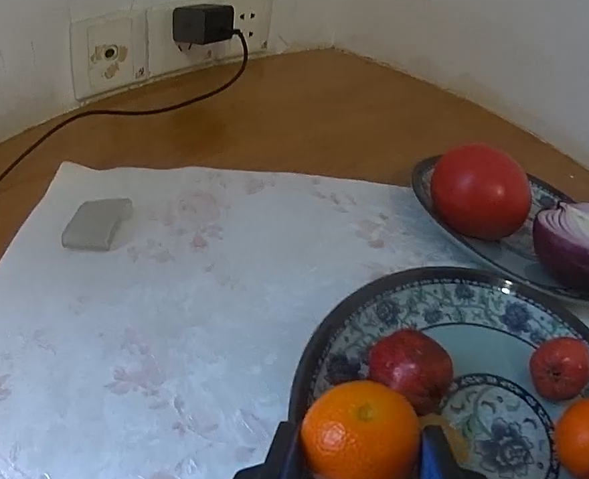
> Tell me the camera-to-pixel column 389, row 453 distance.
Depth: 94 millimeters.
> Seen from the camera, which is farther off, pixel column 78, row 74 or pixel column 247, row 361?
That would be pixel column 78, row 74.
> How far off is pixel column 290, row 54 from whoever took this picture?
Its depth is about 568 millimeters.
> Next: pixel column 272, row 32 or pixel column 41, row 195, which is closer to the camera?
Pixel column 41, row 195, by the look of it.
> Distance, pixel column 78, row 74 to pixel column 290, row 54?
Best guess: 308 millimeters.
